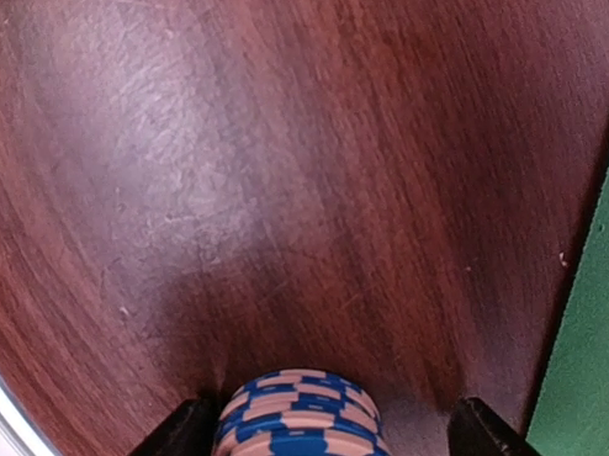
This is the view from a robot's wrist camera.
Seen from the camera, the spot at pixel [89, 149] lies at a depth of 8.0 centimetres.
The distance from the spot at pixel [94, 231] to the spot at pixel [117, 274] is 1.1 centimetres.
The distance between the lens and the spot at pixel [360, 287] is 8.7 centimetres.
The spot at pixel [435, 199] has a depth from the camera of 8.1 centimetres.
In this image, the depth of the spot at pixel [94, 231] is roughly 8.6 centimetres.
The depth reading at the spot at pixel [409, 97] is 7.5 centimetres.
